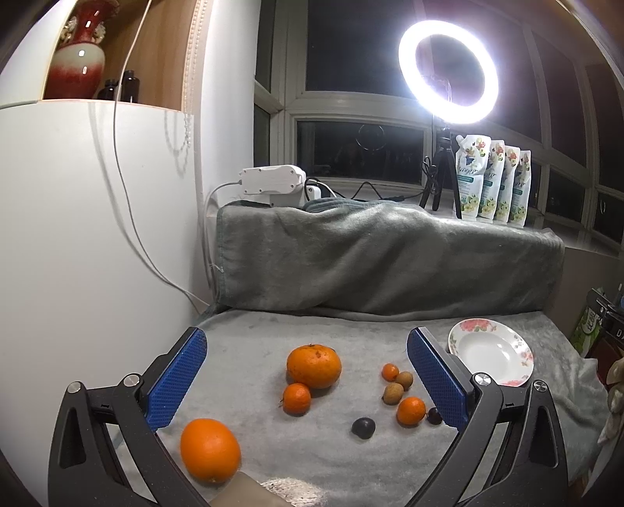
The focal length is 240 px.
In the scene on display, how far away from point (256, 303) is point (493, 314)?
530mm

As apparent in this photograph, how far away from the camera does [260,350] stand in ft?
1.19

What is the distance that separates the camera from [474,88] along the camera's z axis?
0.34 metres

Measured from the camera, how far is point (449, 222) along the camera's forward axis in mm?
384

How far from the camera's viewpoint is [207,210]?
437 millimetres

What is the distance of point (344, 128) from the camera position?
3.366 feet

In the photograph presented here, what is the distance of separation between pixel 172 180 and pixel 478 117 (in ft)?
2.08

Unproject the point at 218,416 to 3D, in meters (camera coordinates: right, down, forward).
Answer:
(-0.112, 0.197, 0.240)

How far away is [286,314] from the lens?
1.481ft

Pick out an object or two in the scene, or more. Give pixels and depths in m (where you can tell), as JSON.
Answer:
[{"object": "tiny kumquat", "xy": [389, 371], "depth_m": 0.302}, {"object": "lit ring light", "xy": [449, 72]}, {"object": "dark cherry-like fruit", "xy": [434, 415]}, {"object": "small mandarin", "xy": [296, 398], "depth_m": 0.252}, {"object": "red-and-white vase", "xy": [80, 55]}]

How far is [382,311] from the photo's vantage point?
448 mm

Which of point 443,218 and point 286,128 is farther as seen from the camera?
point 286,128

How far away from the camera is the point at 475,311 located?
16.71 inches

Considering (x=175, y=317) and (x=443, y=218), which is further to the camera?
(x=443, y=218)

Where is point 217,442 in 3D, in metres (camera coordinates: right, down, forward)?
(-0.086, 0.176, 0.169)

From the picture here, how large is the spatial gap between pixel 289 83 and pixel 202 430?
124.2cm

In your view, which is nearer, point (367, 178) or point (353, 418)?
point (353, 418)

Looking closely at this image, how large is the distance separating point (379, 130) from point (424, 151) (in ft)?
0.82
